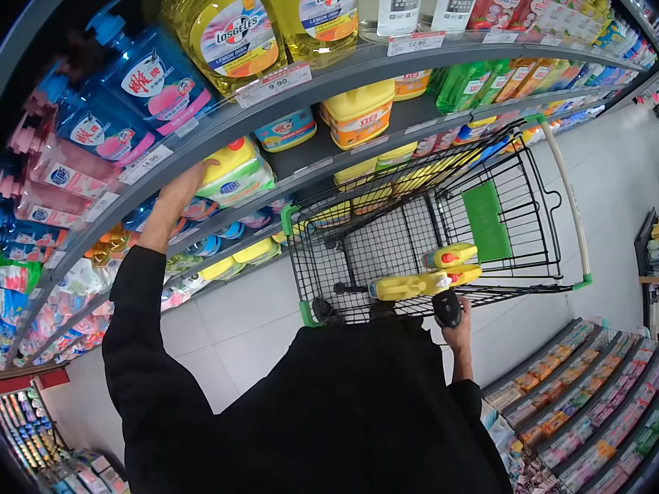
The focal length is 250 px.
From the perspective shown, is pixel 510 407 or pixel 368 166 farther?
pixel 510 407

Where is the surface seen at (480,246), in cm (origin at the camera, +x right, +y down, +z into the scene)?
(53.3, 0.0, 78.2)

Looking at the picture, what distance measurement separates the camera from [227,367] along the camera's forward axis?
4.731 ft

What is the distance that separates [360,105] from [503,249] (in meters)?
0.650

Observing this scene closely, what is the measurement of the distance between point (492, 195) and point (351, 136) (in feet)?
1.706

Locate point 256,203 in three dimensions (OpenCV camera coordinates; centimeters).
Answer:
(-19.7, -11.7, 65.8)

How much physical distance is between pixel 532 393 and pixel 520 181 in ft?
4.350

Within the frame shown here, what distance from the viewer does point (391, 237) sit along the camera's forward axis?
99.6 cm

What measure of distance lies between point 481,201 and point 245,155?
0.737m

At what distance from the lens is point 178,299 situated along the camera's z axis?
4.221ft

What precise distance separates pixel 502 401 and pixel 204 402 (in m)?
1.590

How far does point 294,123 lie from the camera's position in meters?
0.520

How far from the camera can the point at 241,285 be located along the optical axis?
1390 mm

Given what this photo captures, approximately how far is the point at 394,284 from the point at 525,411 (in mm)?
1201

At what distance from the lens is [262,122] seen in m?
0.316

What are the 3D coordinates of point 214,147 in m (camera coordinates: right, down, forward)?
(-0.170, -0.145, 0.325)

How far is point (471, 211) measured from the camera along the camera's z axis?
0.790m

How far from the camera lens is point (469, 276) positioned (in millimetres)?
773

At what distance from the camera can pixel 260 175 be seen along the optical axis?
20.31 inches
